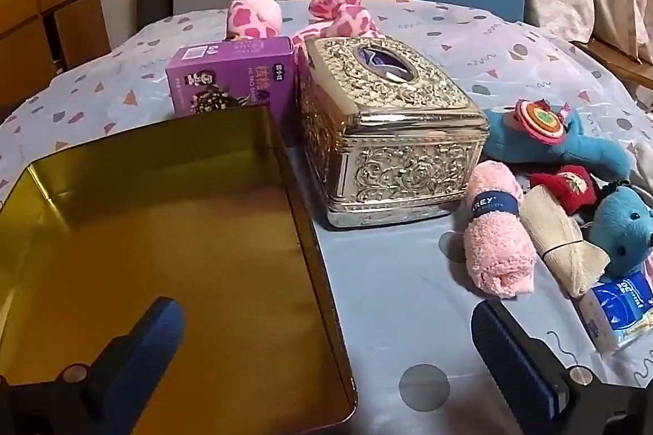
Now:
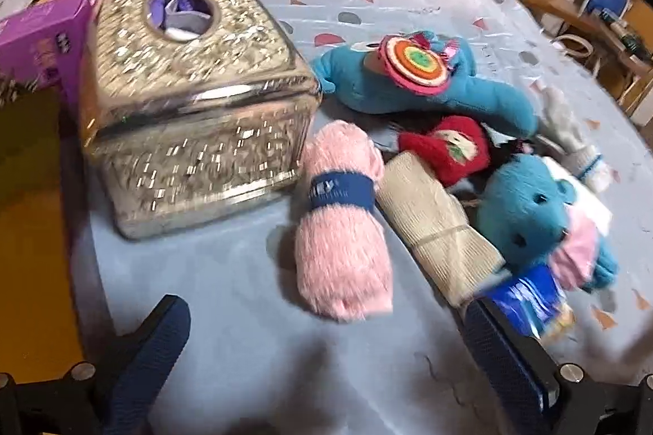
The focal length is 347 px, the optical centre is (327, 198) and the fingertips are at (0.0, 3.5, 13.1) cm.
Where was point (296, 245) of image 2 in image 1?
[466, 239]
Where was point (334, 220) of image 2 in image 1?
[495, 220]
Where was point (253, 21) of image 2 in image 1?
[439, 77]
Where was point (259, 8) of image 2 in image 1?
[438, 69]
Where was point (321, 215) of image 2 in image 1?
[486, 217]
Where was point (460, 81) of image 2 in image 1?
[573, 138]
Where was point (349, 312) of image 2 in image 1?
[504, 290]
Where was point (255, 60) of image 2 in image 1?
[450, 101]
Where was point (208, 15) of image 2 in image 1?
[404, 69]
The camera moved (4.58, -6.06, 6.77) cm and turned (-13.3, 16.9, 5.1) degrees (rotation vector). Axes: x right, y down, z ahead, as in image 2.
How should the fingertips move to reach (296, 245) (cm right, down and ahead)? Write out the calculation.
Match in image 1: (466, 239)
Lens distortion: small
With the camera's turn undone = (466, 239) rotated by (13.3, -16.9, -5.1) degrees = (356, 150)
Shift in y = 150 - 245 = -95 px
Pixels from centre = 150 - 198 = -48 px
Depth = (focal length · move down - pixels from centre · move ahead) / shift = (347 · (-6.06) - (-48) · 6.77) / (-95) = (-2102.82 - (-324.96)) / (-95) = -1777.86 / (-95) = 18.7 cm
Right of the camera = (x - centre x) · depth / focal length = (296 - 327) · 18.7 / 347 = -1.7 cm
Down from the camera = (y - centre y) · depth / focal length = (245 - 198) · 18.7 / 347 = 2.5 cm
Offset = (right, down, depth) - fingertips = (-1.7, 2.5, 18.7) - (0.0, 3.5, 13.1) = (-1.7, -1.0, 5.6) cm
Would closing now pinch that exact spot? no
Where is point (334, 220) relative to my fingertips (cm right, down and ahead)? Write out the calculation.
Match in image 1: (495, 220)
Lens distortion: noticeable, but triangulation still works here
With the camera's turn undone = (495, 220) rotated by (13.3, -16.9, -5.1) degrees = (381, 130)
Shift in y = 130 - 220 = -90 px
Pixels from centre = 130 - 198 = -68 px
Depth = (focal length · move down - pixels from centre · move ahead) / shift = (347 · (-6.06) - (-68) · 6.77) / (-90) = (-2102.82 - (-460.36)) / (-90) = -1642.46 / (-90) = 18.2 cm
Right of the camera = (x - centre x) · depth / focal length = (334 - 327) · 18.2 / 347 = 0.4 cm
Down from the camera = (y - centre y) · depth / focal length = (220 - 198) · 18.2 / 347 = 1.2 cm
Offset = (right, down, depth) - fingertips = (0.4, 1.2, 18.2) - (0.0, 3.5, 13.1) = (0.4, -2.3, 5.1) cm
Would closing now pinch that exact spot? no
